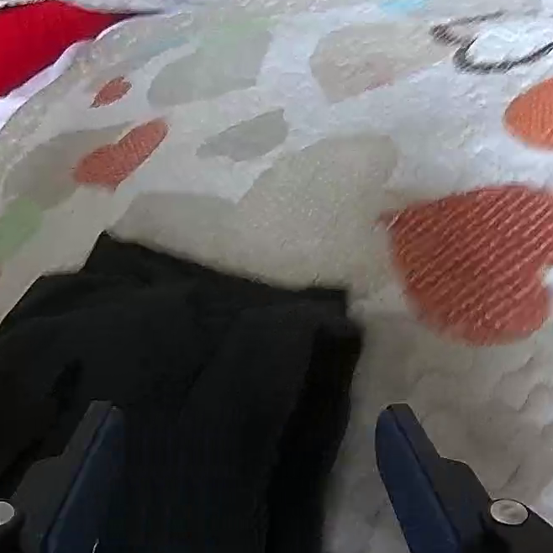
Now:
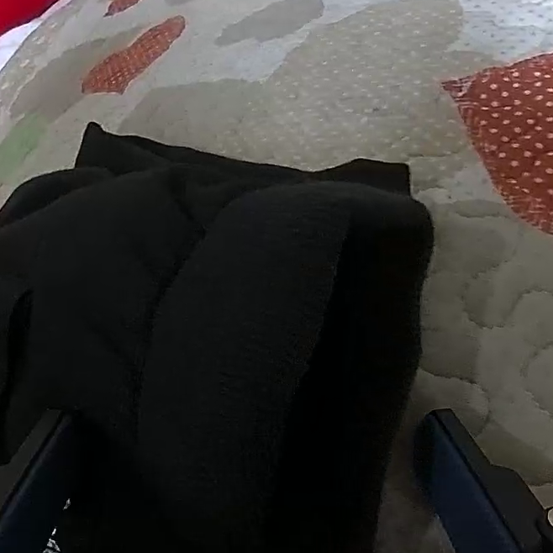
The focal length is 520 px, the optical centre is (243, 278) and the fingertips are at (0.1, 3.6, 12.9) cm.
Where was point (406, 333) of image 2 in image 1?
[340, 402]
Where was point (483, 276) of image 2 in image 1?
[395, 362]
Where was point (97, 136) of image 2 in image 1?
[107, 243]
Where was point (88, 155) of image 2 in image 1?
[99, 260]
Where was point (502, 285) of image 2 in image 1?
[409, 368]
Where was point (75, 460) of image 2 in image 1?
[119, 459]
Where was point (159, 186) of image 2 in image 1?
[177, 303]
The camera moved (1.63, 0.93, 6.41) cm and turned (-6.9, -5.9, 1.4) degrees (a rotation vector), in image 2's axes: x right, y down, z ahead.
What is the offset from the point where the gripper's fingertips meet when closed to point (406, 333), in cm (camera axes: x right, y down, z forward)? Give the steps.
Match in image 1: (340, 402)
Lens distortion: too large to triangulate
Depth by eye ≈ 11.6 cm
Right of the camera ≈ 3.8 cm
Down from the camera ≈ 1.3 cm
From the fingertips = (right, down, depth) - fingertips = (3.8, 1.3, 11.6) - (0.1, 3.6, 12.9) = (3.7, -2.3, -1.3) cm
Is that point where the fingertips would close? no
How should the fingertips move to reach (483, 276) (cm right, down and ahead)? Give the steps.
Match in image 1: (395, 362)
Lens distortion: too large to triangulate
Depth by eye ≈ 12.5 cm
Right of the camera ≈ 6.2 cm
Down from the camera ≈ -0.1 cm
From the fingertips = (right, down, depth) - fingertips = (6.2, -0.1, 12.5) - (0.1, 3.6, 12.9) = (6.1, -3.7, -0.4) cm
Is that point where the fingertips would close? no
